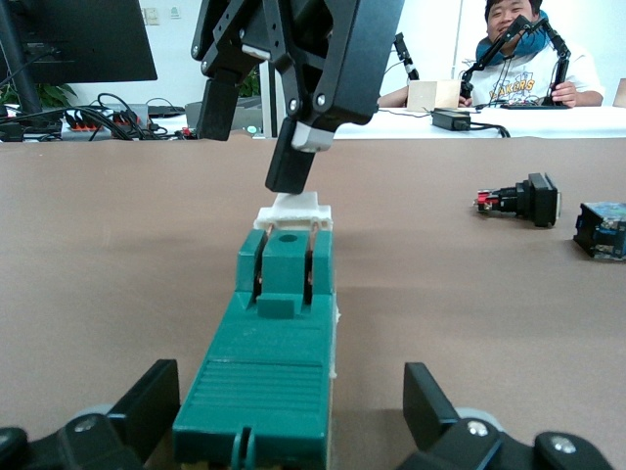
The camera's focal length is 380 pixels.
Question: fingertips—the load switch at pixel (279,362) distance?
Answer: about 4.6 centimetres

